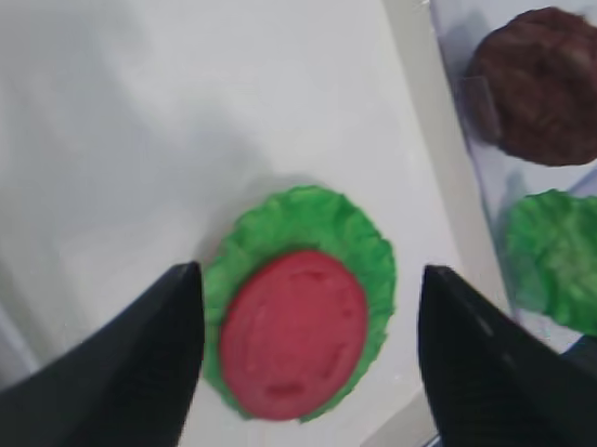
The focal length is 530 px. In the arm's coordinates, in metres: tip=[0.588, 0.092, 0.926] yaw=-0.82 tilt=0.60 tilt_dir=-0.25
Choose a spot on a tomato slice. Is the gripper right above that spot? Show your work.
Tomato slice: at (295, 333)
Spot straight below the gripper: (154, 209)
Offset right in the image ≈ 0.060 m
Offset up in the image ≈ -0.062 m
Image right, in the arm's axes = (cos(yaw), sin(yaw)) = (cos(-0.82), sin(-0.82)) = (0.682, -0.731)
Image up, in the arm's axes = (-sin(yaw), cos(yaw)) = (0.731, 0.682)
Move = offset right · image right + offset up · image up = 0.060 · (0.682, -0.731) + (-0.062) · (0.731, 0.682) = (-0.004, -0.086) m
Goal = tip + move = (0.588, 0.092) + (-0.004, -0.086) = (0.584, 0.006) m
Distance to move = √((-0.004)² + (-0.086)²) = 0.086 m
Lined up (within 0.02 m)? 0.086 ≥ 0.02, so no
